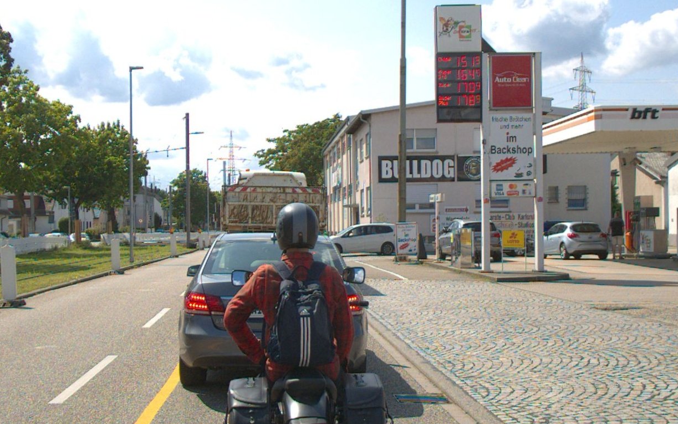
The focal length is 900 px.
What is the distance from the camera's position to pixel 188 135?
228 feet

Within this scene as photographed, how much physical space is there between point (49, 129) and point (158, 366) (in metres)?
52.3

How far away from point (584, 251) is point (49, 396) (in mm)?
30782

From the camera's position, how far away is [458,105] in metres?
25.9

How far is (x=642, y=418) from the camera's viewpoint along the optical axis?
708cm

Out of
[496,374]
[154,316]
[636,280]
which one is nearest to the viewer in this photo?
[496,374]

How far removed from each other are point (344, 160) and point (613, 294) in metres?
48.8

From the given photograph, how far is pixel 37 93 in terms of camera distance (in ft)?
186

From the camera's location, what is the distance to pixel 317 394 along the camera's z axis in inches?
179

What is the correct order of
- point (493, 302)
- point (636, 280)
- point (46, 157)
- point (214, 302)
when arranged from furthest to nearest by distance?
point (46, 157), point (636, 280), point (493, 302), point (214, 302)

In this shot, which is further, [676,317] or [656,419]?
[676,317]

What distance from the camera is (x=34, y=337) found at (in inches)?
503

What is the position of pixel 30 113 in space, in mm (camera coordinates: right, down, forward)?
(-19799, -6007, 56664)

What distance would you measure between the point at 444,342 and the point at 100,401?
532 centimetres

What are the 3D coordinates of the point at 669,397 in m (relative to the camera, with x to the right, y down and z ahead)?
(2.86, 1.53, 7.87)

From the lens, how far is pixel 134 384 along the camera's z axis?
8.69 m

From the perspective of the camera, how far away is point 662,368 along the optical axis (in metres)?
9.16

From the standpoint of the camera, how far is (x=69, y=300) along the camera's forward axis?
62.7 ft

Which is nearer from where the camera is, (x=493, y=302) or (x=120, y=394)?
(x=120, y=394)

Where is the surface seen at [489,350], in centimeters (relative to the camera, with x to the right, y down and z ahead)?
(183, 160, 1099)

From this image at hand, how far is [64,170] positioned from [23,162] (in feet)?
52.2

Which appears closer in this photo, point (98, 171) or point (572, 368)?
point (572, 368)

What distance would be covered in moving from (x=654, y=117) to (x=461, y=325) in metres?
18.0
